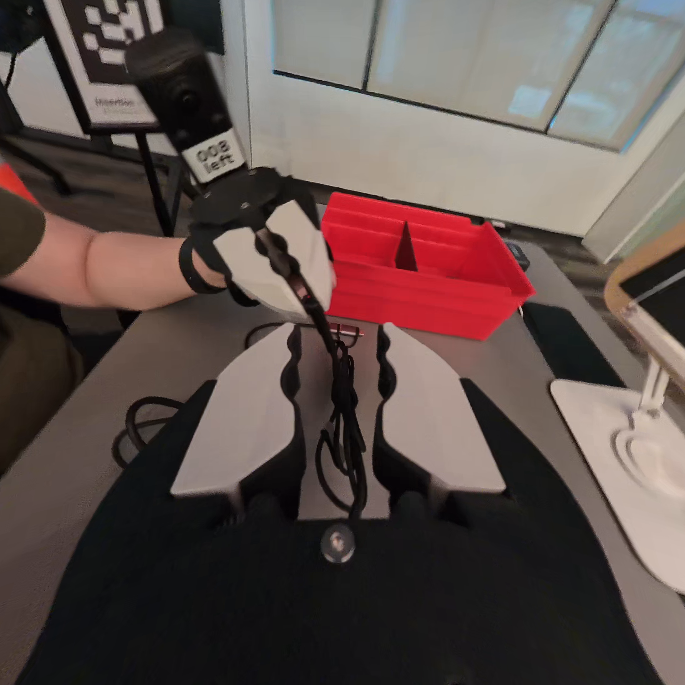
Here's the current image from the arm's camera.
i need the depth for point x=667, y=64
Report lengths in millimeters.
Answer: 2101
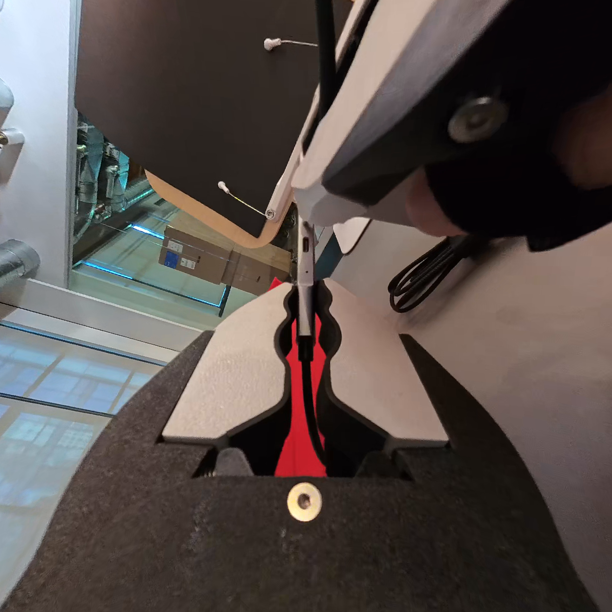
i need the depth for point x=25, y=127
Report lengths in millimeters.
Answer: 2251
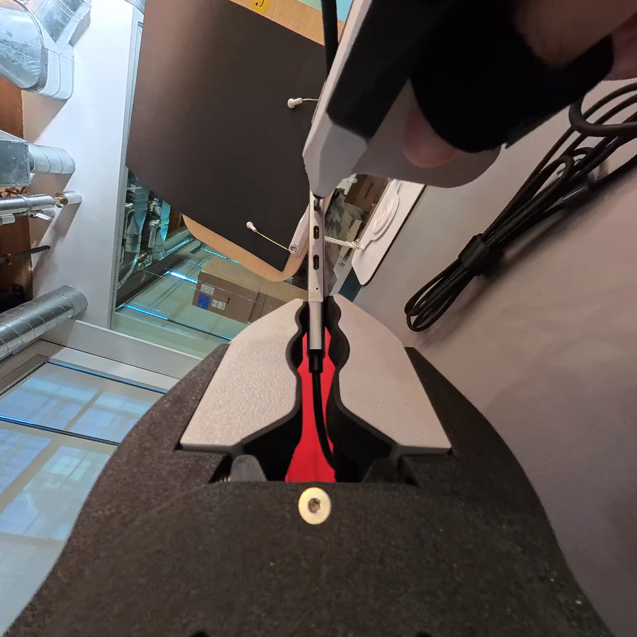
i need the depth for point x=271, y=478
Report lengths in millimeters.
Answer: 172
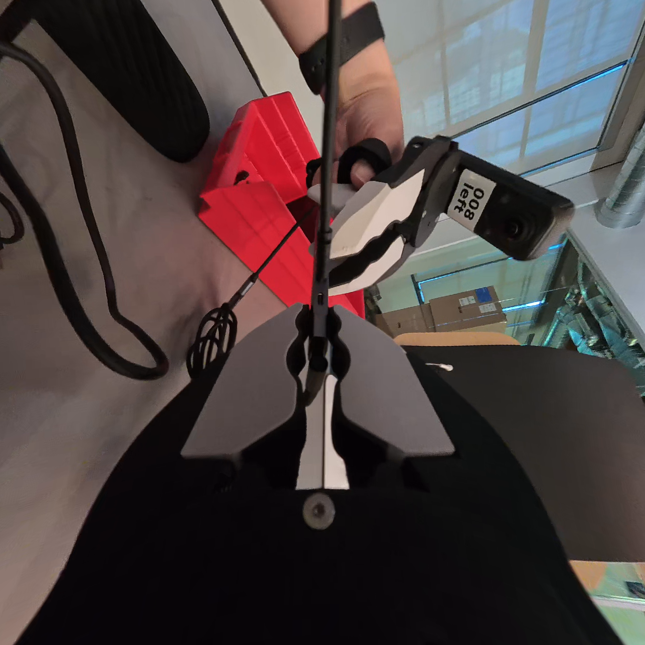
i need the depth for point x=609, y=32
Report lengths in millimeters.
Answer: 2042
